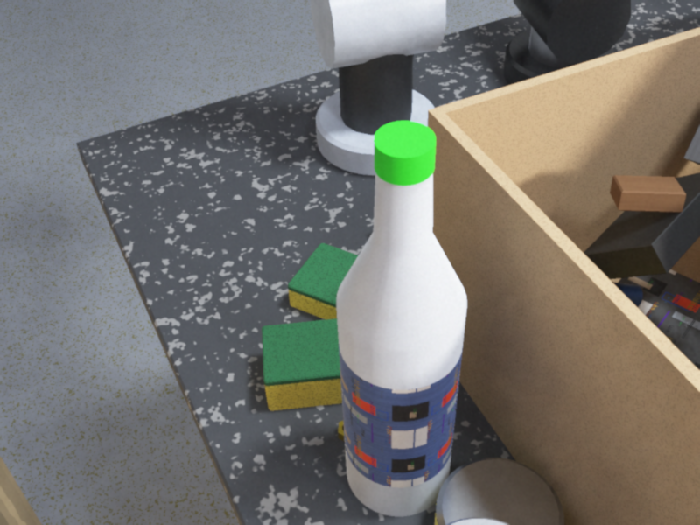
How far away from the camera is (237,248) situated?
783 mm

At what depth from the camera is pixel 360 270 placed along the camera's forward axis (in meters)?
0.450

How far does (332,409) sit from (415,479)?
11.9 cm

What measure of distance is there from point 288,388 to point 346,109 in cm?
33.7

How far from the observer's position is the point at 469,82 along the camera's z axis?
3.197 feet

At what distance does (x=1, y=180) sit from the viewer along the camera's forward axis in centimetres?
212.8

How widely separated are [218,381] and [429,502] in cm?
20.1

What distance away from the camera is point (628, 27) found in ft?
3.460

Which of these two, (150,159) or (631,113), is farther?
(150,159)

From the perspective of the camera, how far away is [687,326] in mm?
668

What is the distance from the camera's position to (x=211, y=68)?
248.7 cm

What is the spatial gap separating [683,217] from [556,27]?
36.5 cm

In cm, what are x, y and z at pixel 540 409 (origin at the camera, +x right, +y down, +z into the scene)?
(12.7, 9.8, 54.5)

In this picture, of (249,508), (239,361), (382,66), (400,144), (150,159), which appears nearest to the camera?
(400,144)

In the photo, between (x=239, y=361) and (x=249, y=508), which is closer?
(x=249, y=508)

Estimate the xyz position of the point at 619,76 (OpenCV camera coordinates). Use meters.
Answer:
(0.198, -0.137, 0.604)

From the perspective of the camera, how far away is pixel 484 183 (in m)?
0.514
